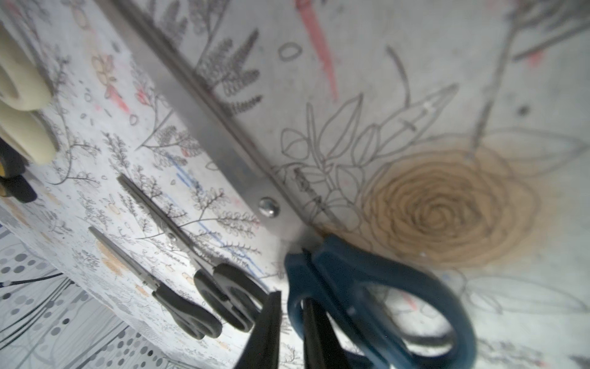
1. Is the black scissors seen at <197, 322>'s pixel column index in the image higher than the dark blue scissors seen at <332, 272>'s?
No
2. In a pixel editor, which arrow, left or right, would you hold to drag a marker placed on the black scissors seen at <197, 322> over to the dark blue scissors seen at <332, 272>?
Right
